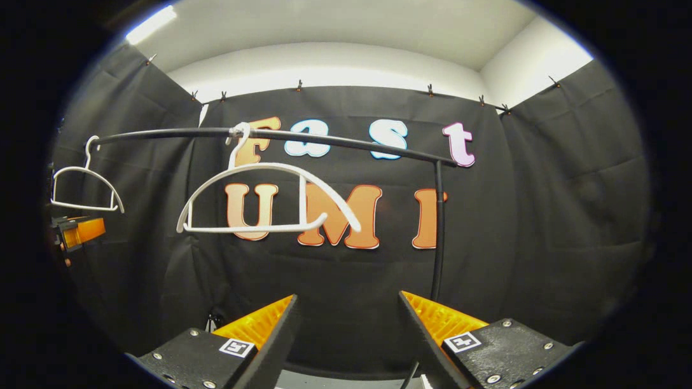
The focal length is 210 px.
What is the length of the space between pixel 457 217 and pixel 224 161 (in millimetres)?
1334

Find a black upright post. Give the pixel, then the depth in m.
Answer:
(439,228), 0.394 m

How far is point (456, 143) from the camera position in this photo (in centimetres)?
98.5

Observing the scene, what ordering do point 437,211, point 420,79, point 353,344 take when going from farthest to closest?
point 420,79 > point 353,344 > point 437,211

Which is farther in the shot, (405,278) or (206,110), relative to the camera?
(206,110)

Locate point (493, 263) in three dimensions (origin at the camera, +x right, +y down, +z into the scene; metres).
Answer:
(0.832, 0.434, 0.853)

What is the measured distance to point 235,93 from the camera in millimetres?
1202

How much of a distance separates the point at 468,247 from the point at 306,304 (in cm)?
90.0

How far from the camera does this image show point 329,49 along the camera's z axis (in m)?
1.603

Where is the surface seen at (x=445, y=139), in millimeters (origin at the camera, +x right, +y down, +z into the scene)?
(553, -349, 995)

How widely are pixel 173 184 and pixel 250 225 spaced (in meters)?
0.609

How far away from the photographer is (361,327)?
857mm

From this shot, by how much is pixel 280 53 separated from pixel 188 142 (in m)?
1.475

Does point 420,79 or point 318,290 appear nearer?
point 318,290

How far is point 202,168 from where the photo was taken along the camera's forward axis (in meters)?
1.020

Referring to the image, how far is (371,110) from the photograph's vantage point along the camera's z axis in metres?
1.052

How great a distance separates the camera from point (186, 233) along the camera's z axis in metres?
0.867

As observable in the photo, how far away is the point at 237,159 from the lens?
1.019 metres

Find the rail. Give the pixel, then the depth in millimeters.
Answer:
(316,138), 342 millimeters
